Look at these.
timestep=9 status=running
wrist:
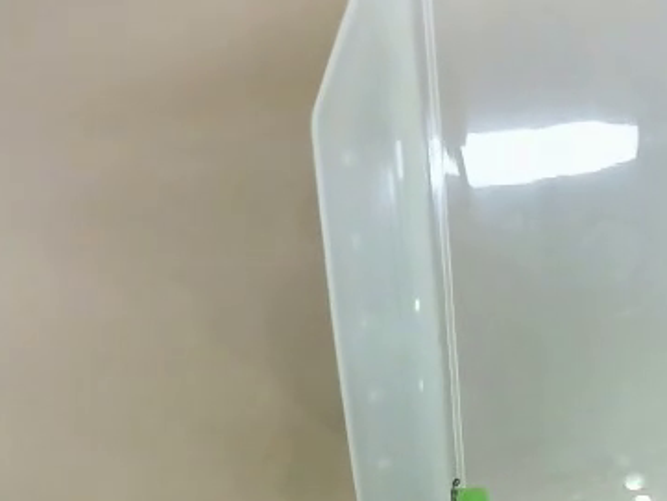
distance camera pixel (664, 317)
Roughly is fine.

16 cm

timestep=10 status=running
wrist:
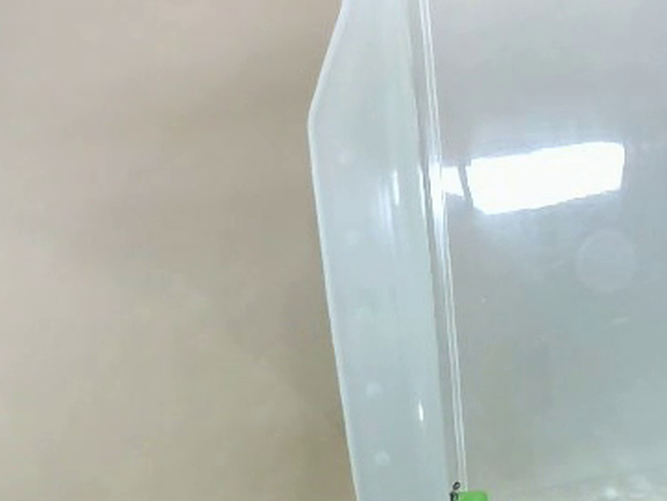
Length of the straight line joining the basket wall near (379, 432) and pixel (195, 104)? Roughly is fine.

12 cm

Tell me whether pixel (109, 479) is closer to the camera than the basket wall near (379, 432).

no

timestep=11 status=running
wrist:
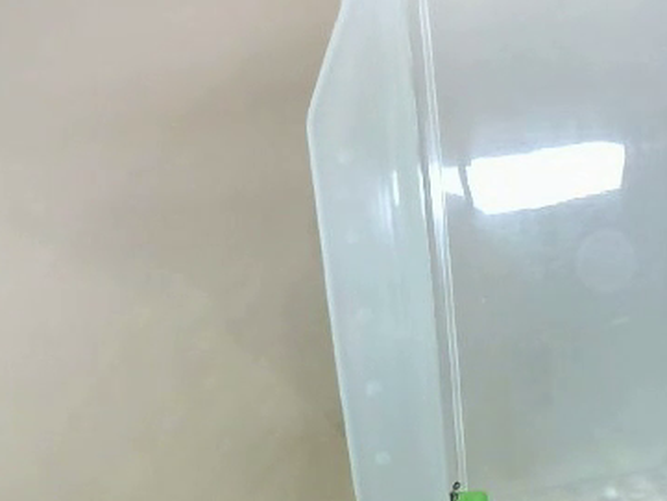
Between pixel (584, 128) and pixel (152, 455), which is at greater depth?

pixel (152, 455)

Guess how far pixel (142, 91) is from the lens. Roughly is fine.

18 cm

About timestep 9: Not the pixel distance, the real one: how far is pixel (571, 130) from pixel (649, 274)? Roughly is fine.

4 cm

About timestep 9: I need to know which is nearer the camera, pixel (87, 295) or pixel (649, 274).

pixel (649, 274)

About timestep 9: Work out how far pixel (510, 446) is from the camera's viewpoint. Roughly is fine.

18 cm

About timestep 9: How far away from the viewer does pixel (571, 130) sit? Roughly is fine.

16 cm

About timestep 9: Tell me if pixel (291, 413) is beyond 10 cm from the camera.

yes

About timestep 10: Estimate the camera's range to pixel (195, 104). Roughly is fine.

18 cm

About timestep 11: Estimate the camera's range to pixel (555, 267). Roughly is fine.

17 cm

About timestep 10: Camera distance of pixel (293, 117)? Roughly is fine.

18 cm

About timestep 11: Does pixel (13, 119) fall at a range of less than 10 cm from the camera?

no

